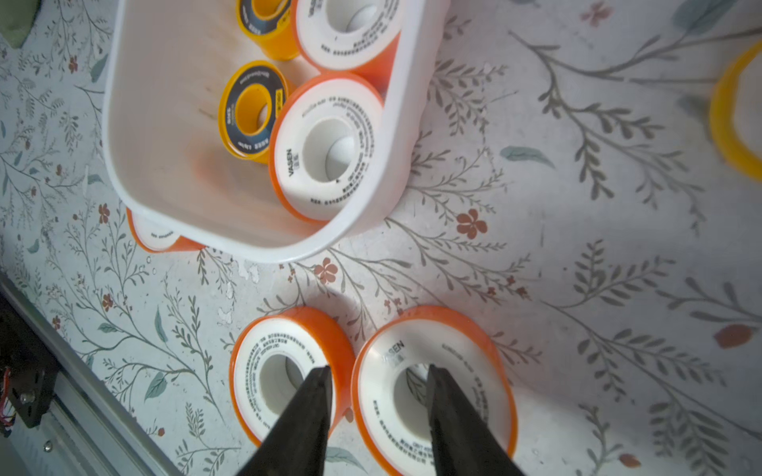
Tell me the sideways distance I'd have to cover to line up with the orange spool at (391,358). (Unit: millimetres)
5mm right
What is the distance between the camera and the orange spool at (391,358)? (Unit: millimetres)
122mm
